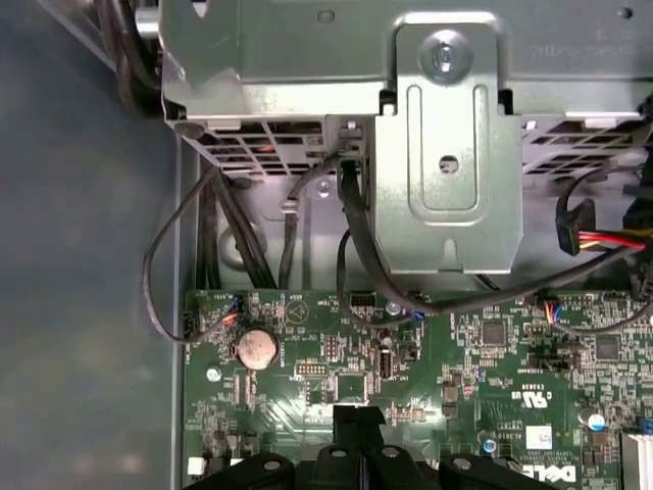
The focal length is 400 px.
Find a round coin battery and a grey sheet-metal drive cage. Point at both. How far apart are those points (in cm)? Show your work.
Round coin battery: pixel (256, 348), depth ≈ 20.6 cm
Grey sheet-metal drive cage: pixel (439, 153), depth ≈ 13.3 cm
Offset across the image ≈ 11.0 cm
Depth offset = 20.6 − 13.3 = 7.3 cm
Straight-line distance = √(offset across the image² + depth offset²) = √(11.0² + 7.3²) = 13.2 cm
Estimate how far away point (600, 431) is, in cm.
20.2
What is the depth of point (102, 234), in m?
0.144
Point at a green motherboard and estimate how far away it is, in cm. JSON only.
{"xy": [490, 348], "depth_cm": 20.9}
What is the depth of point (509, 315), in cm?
21.0
